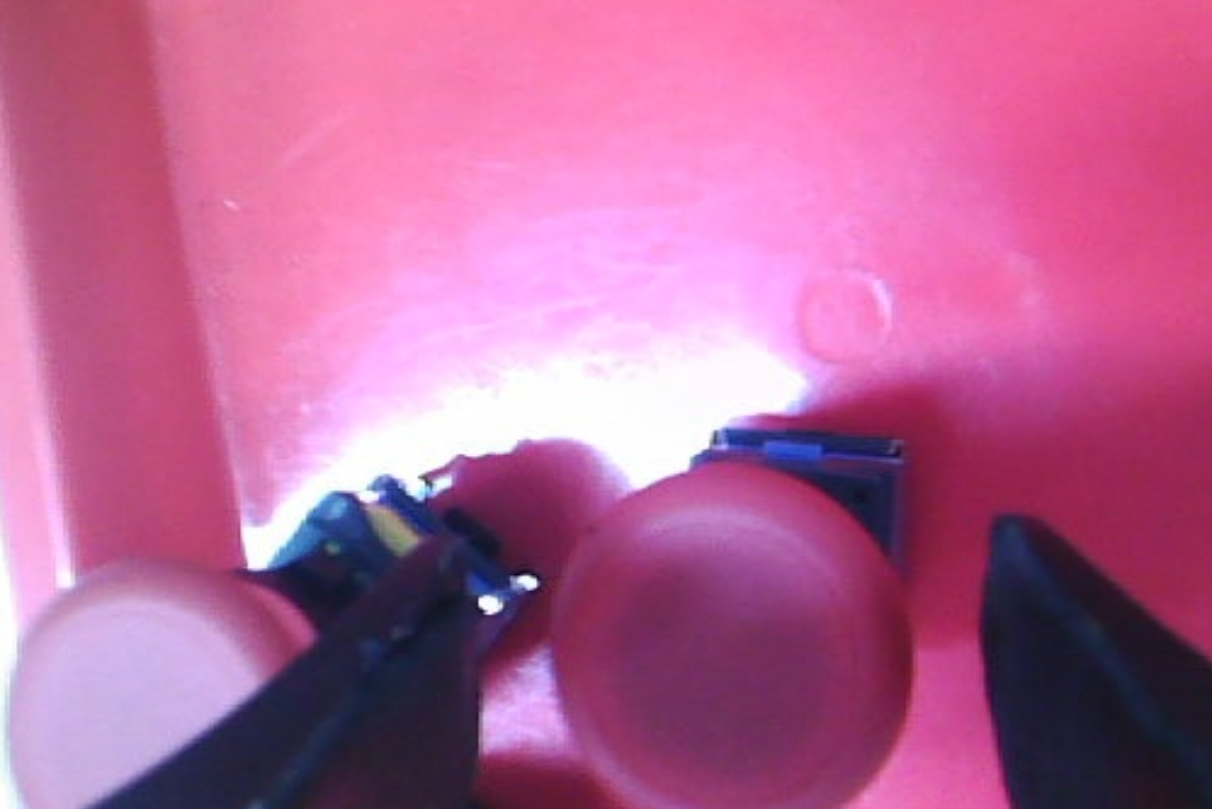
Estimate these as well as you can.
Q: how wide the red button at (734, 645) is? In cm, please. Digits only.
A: 3.8
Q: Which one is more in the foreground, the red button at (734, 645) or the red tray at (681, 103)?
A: red button
